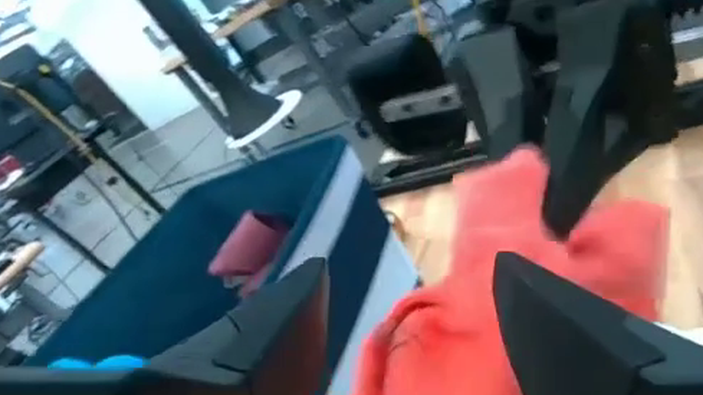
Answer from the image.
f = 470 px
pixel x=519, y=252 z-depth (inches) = 5
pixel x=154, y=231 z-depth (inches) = 21
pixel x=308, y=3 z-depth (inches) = 108
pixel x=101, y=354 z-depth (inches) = 19
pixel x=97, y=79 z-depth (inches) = 172
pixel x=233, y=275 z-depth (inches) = 19
